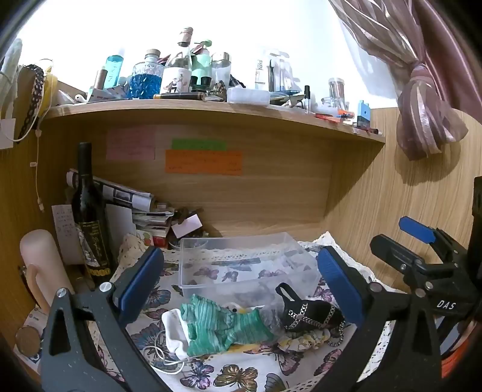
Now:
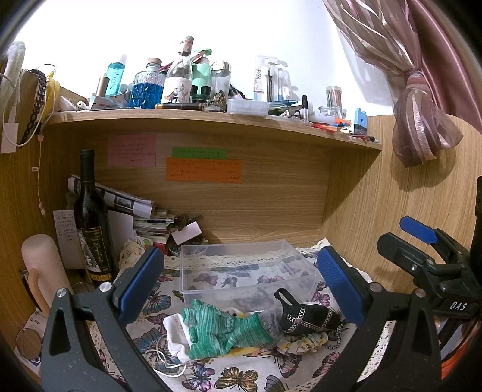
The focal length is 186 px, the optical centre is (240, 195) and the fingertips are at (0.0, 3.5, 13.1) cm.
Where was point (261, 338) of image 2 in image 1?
[262, 335]
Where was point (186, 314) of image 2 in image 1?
[185, 309]
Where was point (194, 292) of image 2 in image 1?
[194, 287]
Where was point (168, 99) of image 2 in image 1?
[167, 89]
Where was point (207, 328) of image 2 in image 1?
[205, 324]
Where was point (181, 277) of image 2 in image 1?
[180, 272]
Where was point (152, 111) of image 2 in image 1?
[150, 102]
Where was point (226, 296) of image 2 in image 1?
[227, 291]
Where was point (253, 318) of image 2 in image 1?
[254, 314]
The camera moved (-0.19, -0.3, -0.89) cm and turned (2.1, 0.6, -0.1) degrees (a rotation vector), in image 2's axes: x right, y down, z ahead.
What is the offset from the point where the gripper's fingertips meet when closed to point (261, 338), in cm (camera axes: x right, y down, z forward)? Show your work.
Same point in image 1: (262, 335)
Lens distortion: too large to triangulate
Estimated depth ~ 18.9 cm
Right of the camera ~ 2.8 cm
Down from the camera ~ 18.9 cm
Offset = (right, down, depth) - fingertips = (2.8, 18.9, 18.9) - (0.0, 3.5, 13.1) = (2.8, 15.4, 5.8) cm
Is that point where the fingertips would close? no
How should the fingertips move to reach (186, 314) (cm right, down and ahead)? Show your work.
Same point in image 1: (185, 309)
Lens distortion: too large to triangulate
Estimated depth ~ 19.7 cm
Right of the camera ~ -7.0 cm
Down from the camera ~ 15.4 cm
Offset = (right, down, depth) - fingertips = (-7.0, 15.4, 19.7) - (0.0, 3.5, 13.1) = (-7.0, 11.9, 6.6) cm
Is that point where the fingertips would close? no
